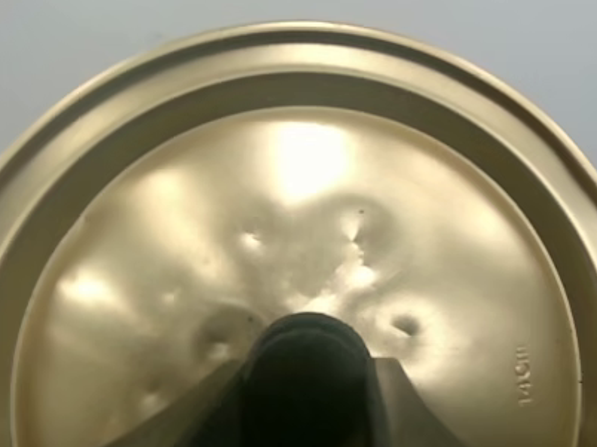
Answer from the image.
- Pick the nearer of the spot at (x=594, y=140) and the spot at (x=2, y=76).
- The spot at (x=594, y=140), it seems.
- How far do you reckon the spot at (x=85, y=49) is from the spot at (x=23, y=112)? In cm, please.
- My estimate is 6.3 cm.
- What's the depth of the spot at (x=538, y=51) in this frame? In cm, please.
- Estimated at 39.8 cm.
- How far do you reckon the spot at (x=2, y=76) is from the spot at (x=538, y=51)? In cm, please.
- 38.6 cm or so.
